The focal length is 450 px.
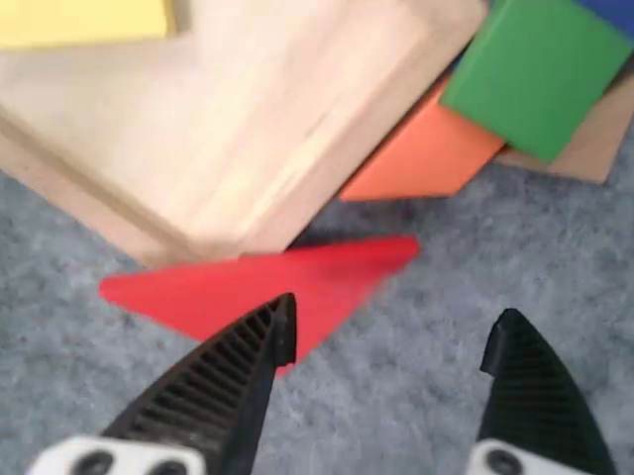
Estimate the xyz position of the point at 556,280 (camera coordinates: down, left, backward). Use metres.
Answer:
(0.017, -0.084, -0.155)

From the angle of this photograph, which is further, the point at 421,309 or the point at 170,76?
the point at 421,309

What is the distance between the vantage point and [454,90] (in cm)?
11.8

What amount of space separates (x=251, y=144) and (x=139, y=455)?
0.093 meters

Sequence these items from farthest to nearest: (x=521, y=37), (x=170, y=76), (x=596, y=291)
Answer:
(x=596, y=291)
(x=170, y=76)
(x=521, y=37)

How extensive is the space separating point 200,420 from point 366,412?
0.107 meters

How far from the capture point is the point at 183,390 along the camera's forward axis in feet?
0.289

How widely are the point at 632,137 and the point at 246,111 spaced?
4.66 inches

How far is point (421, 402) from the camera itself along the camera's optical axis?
172 mm

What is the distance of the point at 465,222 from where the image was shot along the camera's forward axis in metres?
0.148

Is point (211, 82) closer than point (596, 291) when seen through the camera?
Yes

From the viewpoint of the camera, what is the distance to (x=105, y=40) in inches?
5.04

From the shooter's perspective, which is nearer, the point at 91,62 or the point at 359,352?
the point at 91,62

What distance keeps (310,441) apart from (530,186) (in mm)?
125

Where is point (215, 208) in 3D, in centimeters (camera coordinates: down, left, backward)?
(-0.8, 3.2, -15.1)

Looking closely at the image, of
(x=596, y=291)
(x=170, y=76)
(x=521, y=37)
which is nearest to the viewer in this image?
(x=521, y=37)

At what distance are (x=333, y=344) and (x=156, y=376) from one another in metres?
0.068

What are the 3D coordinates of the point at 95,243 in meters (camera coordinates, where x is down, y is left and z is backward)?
(0.004, 0.075, -0.156)

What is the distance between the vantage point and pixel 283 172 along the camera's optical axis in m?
0.142

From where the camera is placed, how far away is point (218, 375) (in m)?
0.092

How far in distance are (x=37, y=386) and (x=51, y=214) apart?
2.79 inches

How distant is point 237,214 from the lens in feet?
0.488

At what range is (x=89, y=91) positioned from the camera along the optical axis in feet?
0.452
